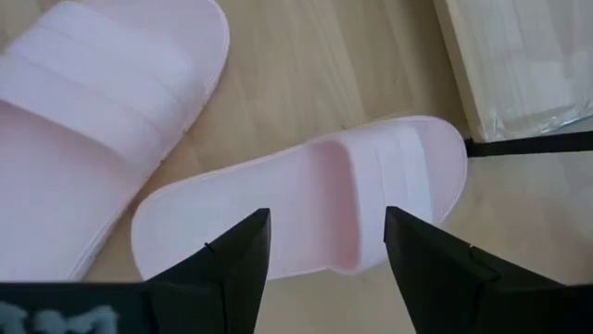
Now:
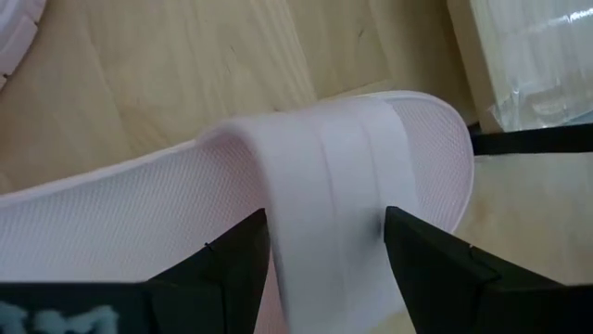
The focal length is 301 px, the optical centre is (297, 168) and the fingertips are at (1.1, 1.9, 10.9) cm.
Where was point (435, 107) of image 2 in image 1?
[443, 127]
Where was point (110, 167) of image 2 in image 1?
[255, 157]
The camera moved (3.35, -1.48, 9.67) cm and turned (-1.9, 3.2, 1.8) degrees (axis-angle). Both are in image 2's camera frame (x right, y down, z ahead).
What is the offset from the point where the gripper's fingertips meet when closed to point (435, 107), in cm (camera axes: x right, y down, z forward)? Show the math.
In image 1: (443, 127)
Lens distortion: small
Without the rotation = (443, 127) rotated by (1.9, -3.2, -1.8) degrees = (422, 114)
Shift in x = 422 - 435 = -13 px
Pixels from centre = 422 - 297 = 125 px
Depth = (focal length * move right - pixels from centre * move ahead) / shift = (301 * 3.35 - 125 * 9.67) / (-13) = (1008.35 - 1208.75) / (-13) = -200.4 / (-13) = 15.4 cm
Right of the camera = (x - centre x) * depth / focal length = (435 - 297) * 15.4 / 301 = 7.1 cm
Down from the camera = (y - centre y) * depth / focal length = (107 - 168) * 15.4 / 301 = -3.1 cm
Offset = (right, down, depth) - fingertips = (7.1, -3.1, 15.4) - (1.1, 1.9, 10.9) = (6.0, -5.0, 4.5) cm
Between the fingers? no
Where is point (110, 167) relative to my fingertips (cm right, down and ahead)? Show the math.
In image 1: (255, 157)
Lens distortion: small
Without the rotation = (255, 157) rotated by (1.9, -3.2, -1.8) degrees = (237, 148)
Shift in x = 237 - 110 = 127 px
Pixels from centre = 237 - 297 = -60 px
Depth = (focal length * move right - pixels from centre * move ahead) / shift = (301 * 3.35 - (-60) * 9.67) / 127 = (1008.35 - (-580.2)) / 127 = 1588.55 / 127 = 12.5 cm
Right of the camera = (x - centre x) * depth / focal length = (110 - 297) * 12.5 / 301 = -7.8 cm
Down from the camera = (y - centre y) * depth / focal length = (167 - 168) * 12.5 / 301 = 0.0 cm
Offset = (right, down, depth) - fingertips = (-7.8, 0.0, 12.5) - (1.1, 1.9, 10.9) = (-8.9, -1.9, 1.6) cm
Between the fingers? no
